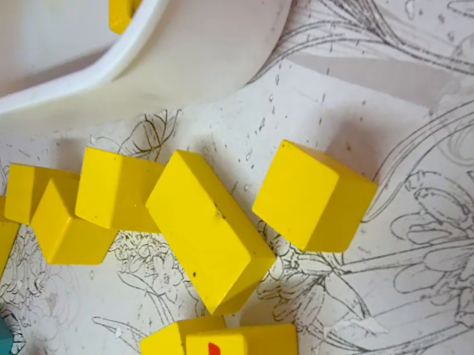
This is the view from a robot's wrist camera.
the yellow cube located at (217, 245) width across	3 cm
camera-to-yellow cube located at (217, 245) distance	19 cm
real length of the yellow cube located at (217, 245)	6 cm
